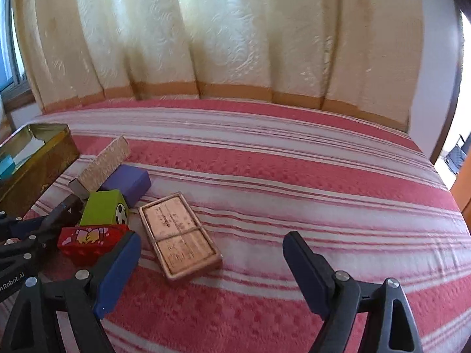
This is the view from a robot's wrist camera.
Q: Ignoring the half of the frame that the red block @ [91, 240] is missing from, which half remains to look at, right or left?
A: left
Q: Would rotating the camera to the right push the red block @ [91, 240] further from the centre of view?
A: yes
